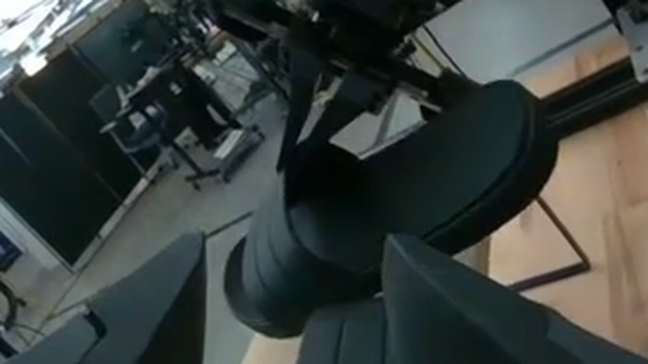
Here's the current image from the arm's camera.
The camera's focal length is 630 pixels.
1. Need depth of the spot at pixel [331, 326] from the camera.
Approximately 34.2 centimeters.
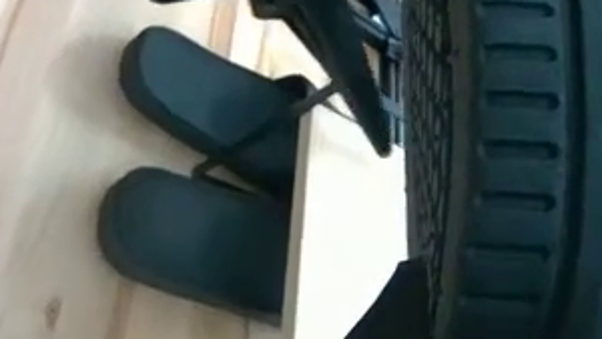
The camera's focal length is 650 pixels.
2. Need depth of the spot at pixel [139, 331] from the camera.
Approximately 46.8 centimeters.
